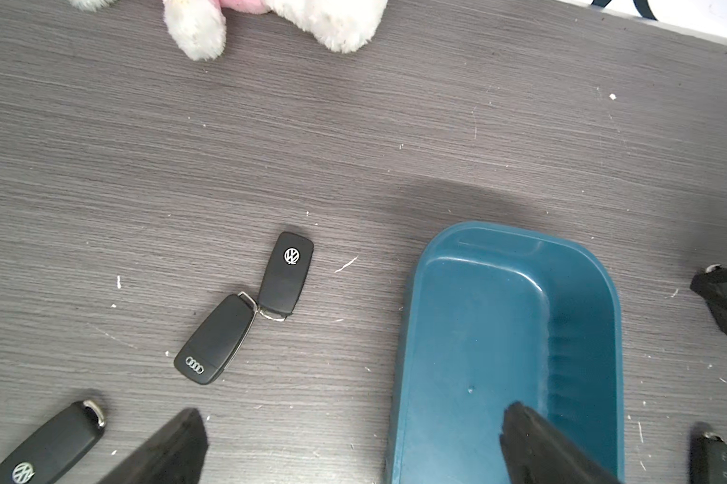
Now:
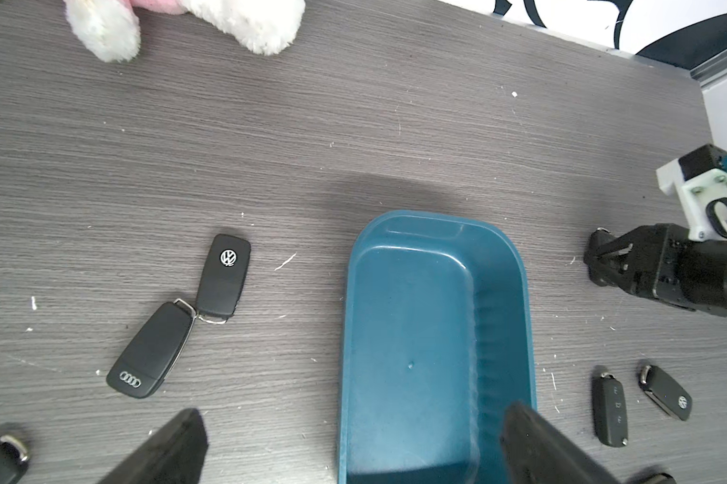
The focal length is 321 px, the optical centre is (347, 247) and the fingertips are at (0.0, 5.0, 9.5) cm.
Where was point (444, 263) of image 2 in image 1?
[517, 282]
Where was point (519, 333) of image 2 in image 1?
[605, 371]
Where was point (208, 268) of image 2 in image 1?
[272, 264]
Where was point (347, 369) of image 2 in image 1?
[404, 384]
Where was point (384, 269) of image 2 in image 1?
[449, 282]
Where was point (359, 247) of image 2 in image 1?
[426, 256]
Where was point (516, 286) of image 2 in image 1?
[604, 316]
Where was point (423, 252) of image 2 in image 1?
[493, 268]
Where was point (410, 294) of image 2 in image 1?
[475, 312]
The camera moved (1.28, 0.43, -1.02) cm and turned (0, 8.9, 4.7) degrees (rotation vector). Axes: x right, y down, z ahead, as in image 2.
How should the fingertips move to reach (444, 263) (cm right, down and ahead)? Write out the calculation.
Same point in image 1: (517, 282)
Lens distortion: small
With the camera's turn undone = (517, 282) rotated by (0, -8.9, -4.7) degrees = (460, 269)
Disparity in x = 460 - 444 = 16 px
Pixels from centre = 460 - 347 = 113 px
Depth = (focal length · move right - pixels from centre · move ahead) / disparity = (321 · 1.28 - 113 · (-1.02)) / 16 = (410.88 - (-115.26)) / 16 = 526.14 / 16 = 32.9 cm
Right of the camera = (x - centre x) · depth / focal length = (444 - 347) · 32.9 / 321 = 9.9 cm
Down from the camera = (y - centre y) · depth / focal length = (263 - 247) · 32.9 / 321 = 1.6 cm
Offset = (right, down, depth) - fingertips = (9.9, 1.6, 32.9) - (0.0, 5.0, 9.5) = (9.9, -3.4, 23.4) cm
Between the fingers? no
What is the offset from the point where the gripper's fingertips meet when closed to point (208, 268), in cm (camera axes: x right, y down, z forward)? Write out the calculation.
Same point in image 1: (272, 264)
Lens distortion: small
With the camera's turn undone = (272, 264) rotated by (0, -8.9, -4.7) degrees = (219, 273)
Disparity in x = 219 - 208 = 11 px
Pixels from centre = 219 - 347 = -128 px
Depth = (focal length · move right - pixels from centre · move ahead) / disparity = (321 · 1.28 - (-128) · (-1.02)) / 11 = (410.88 - 130.56) / 11 = 280.32 / 11 = 25.5 cm
Right of the camera = (x - centre x) · depth / focal length = (208 - 347) · 25.5 / 321 = -11.0 cm
Down from the camera = (y - centre y) · depth / focal length = (268 - 247) · 25.5 / 321 = 1.7 cm
Offset = (right, down, depth) - fingertips = (-11.0, 1.7, 25.5) - (0.0, 5.0, 9.5) = (-11.0, -3.3, 16.0) cm
Between the fingers? no
